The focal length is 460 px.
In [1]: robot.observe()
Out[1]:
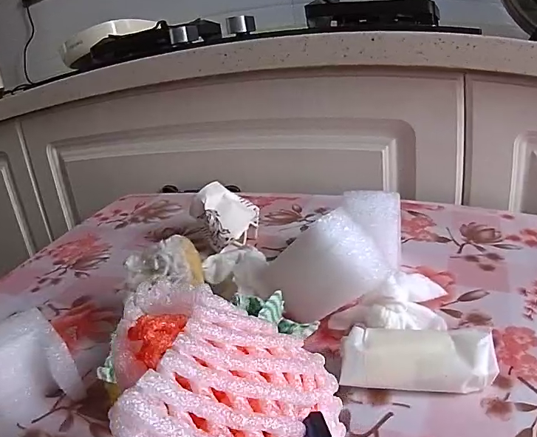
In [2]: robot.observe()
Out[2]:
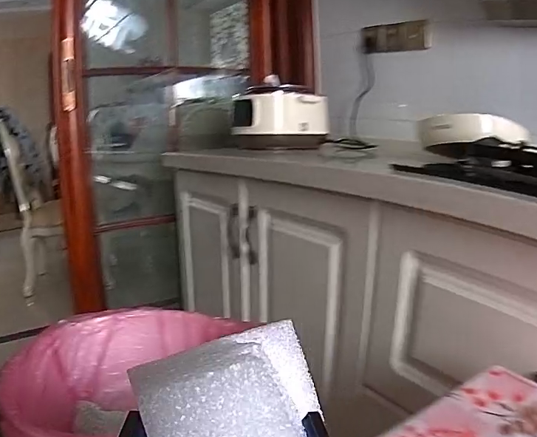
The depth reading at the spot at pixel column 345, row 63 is 146.5 cm.
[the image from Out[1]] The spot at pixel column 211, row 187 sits 45.6 cm from the camera.
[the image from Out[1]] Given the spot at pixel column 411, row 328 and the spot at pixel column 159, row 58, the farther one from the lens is the spot at pixel column 159, row 58.
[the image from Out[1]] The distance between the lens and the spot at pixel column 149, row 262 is 30.6 cm.
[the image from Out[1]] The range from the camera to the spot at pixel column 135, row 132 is 67.6 cm.
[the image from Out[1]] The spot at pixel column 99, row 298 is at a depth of 39.2 cm.
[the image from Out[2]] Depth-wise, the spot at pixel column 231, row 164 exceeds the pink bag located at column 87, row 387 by 56.3 cm.
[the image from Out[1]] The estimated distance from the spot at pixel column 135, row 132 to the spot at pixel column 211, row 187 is 28.4 cm.
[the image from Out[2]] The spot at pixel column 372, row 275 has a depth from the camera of 72.1 cm.
